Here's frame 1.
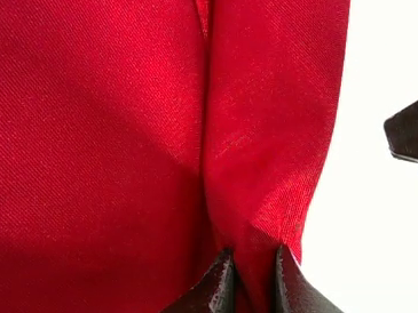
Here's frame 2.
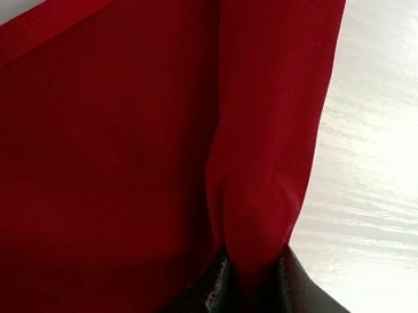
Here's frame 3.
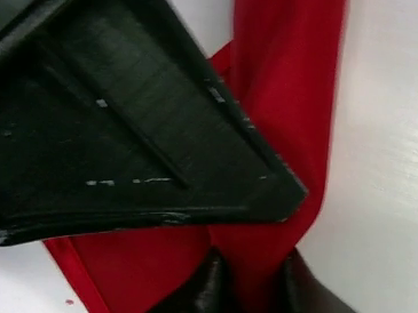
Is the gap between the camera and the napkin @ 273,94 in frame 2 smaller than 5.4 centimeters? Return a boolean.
false
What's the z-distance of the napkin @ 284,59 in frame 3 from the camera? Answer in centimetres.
13.9
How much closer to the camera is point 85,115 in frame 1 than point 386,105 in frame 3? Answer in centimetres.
2.6
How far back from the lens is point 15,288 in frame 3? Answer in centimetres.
19.9
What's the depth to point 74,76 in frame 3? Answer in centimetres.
10.1
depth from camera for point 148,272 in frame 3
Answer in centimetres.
17.2
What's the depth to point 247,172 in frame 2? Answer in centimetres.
12.5
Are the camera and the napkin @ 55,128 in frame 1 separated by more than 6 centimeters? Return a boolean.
true
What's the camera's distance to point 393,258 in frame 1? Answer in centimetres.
22.0
